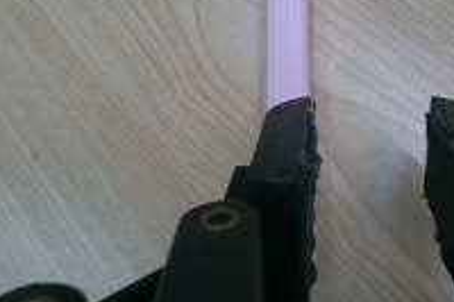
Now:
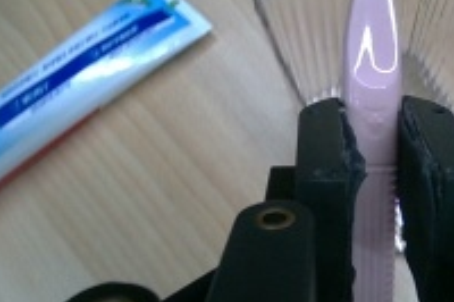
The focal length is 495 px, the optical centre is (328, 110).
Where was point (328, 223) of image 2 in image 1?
on the gripper
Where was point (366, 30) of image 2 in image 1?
moved
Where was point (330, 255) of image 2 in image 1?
on the gripper
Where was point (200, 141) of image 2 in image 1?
out of view
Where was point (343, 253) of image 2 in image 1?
on the gripper
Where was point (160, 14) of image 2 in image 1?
out of view
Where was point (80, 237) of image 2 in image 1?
out of view
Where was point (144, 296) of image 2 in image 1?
on the gripper
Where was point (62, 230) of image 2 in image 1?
out of view
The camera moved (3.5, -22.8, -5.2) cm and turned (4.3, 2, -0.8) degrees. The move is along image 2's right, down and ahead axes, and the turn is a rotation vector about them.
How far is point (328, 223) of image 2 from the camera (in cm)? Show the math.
In image 1: it moves with the camera, so can't triangulate
Depth by eye: about 7.6 cm
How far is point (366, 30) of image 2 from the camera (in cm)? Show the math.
In image 1: it moved, so can't triangulate
Depth by eye: about 9.4 cm
